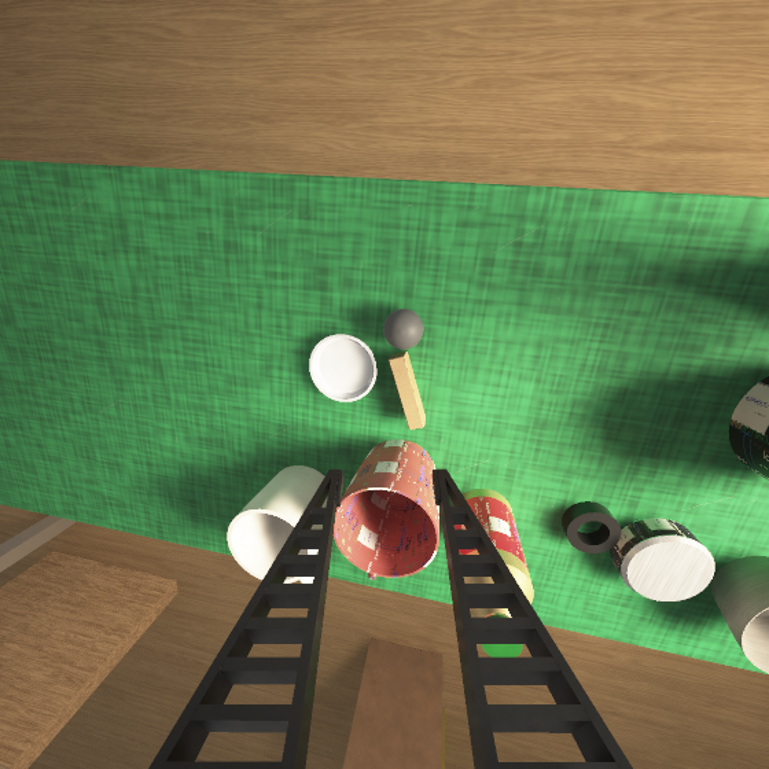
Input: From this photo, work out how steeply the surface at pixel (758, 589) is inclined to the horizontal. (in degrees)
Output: 79°.
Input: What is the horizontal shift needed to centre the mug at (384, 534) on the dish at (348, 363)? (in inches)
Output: 6 inches.
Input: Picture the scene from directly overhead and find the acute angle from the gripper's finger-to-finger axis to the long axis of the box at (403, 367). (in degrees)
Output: 74°.
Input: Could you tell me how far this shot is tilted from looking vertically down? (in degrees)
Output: 20°.
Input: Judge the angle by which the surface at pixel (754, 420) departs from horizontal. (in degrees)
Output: 88°.
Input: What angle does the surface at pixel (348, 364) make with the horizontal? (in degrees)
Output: 0°.
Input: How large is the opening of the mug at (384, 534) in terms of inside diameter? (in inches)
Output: 4 inches.
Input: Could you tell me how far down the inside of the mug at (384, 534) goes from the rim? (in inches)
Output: 4 inches.
